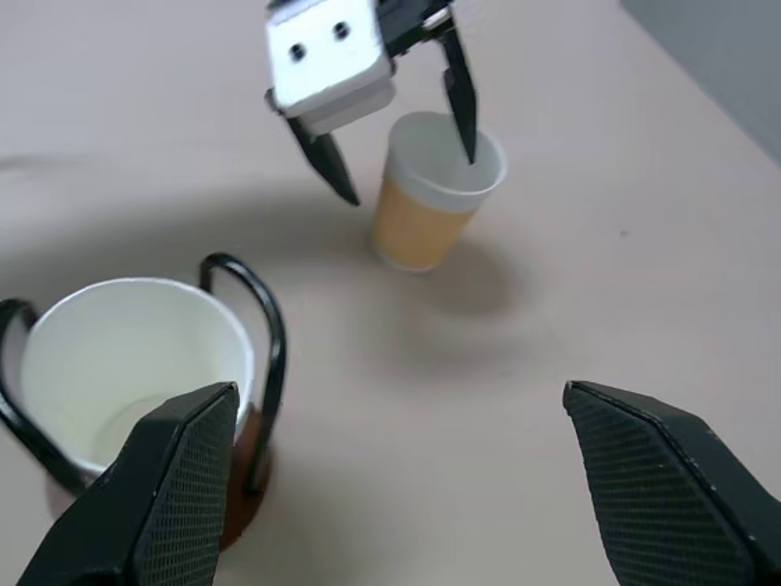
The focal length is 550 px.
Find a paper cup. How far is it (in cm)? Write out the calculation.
Location: (434, 191)
Edge pixels: (383, 184), (482, 203)
Apparent size = √((482 − 383)² + (203 − 184)²) = 101 px
Real size ≈ 6.0 cm
Distance from the camera = focal length × real size ÷ apparent size = 550 × 6.0 ÷ 101 = 32.7 cm
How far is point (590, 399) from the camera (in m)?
0.10
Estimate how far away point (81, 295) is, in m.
0.19
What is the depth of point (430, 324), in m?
0.37
